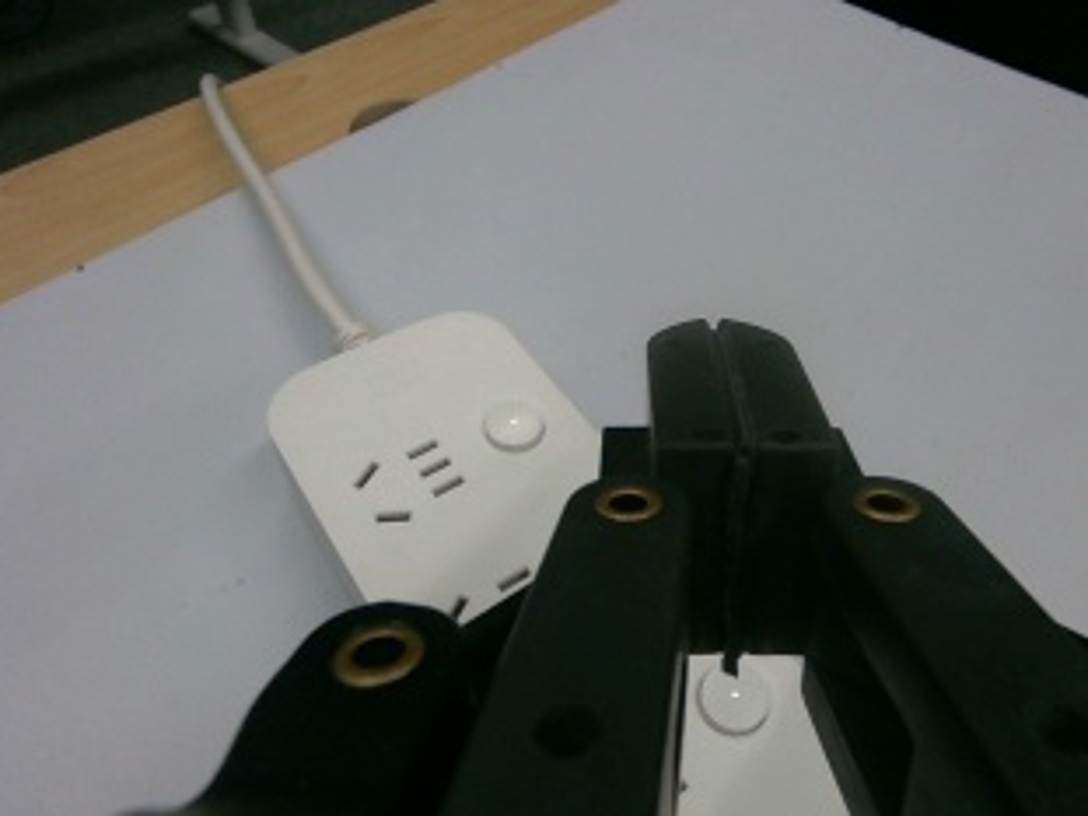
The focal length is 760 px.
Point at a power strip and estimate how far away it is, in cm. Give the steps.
Position in the image: (435, 446)
Endpoints: (323, 531), (560, 396)
Apparent size = √((560 - 323)² + (531 - 396)²) = 273 px
Physical size ≈ 6.6 cm
Depth = focal length × physical size / apparent size = 760 × 6.6 / 273 = 18.4 cm
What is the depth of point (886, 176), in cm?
33.7
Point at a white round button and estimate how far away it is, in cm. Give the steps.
Position in the image: (729, 695)
Endpoints: (701, 703), (767, 695)
Apparent size = √((767 - 701)² + (703 - 695)²) = 66 px
Physical size ≈ 1.4 cm
Depth = focal length × physical size / apparent size = 760 × 1.4 / 66 = 16.1 cm
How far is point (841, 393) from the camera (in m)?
0.26
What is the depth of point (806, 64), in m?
0.39
